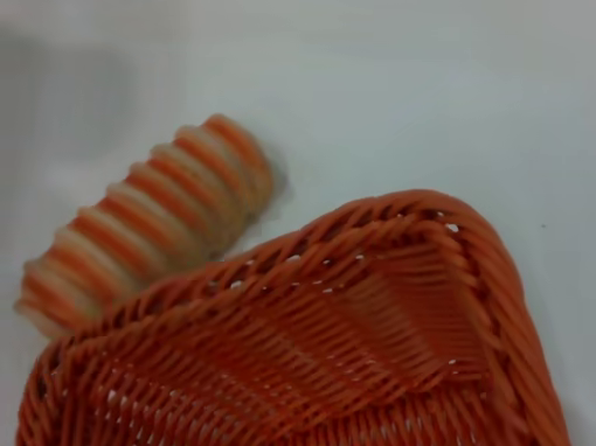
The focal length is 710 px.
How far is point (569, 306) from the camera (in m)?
0.365
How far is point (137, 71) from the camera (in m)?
0.454
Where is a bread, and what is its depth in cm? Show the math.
Pixel: (140, 216)
Opposite edges: (33, 324), (258, 144)
Apparent span = √((258 - 33)² + (324 - 144)²) = 288 px
True span ≈ 14.2 cm
Distance from the camera = focal length · true span / apparent span = 710 · 14.2 / 288 = 35.0 cm
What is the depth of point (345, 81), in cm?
43.3
